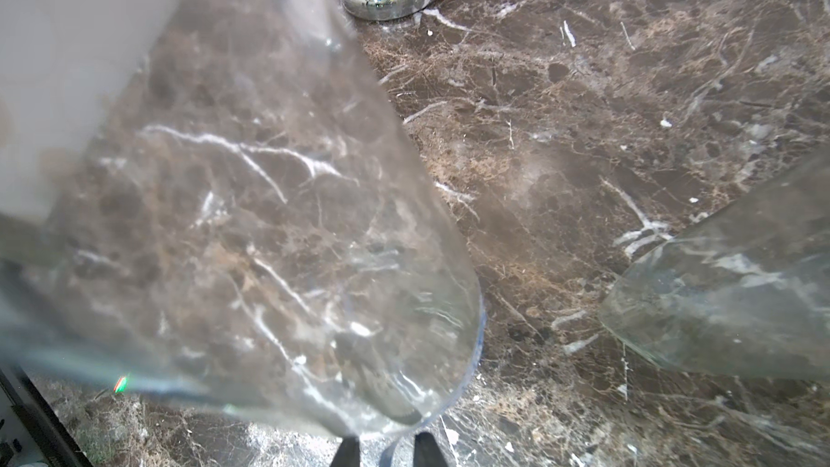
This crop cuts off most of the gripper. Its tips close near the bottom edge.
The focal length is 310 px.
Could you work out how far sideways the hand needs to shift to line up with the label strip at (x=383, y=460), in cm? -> left 0.4
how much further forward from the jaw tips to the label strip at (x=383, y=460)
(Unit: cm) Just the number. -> 7.9
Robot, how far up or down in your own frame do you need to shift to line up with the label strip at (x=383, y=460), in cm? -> down 12.1
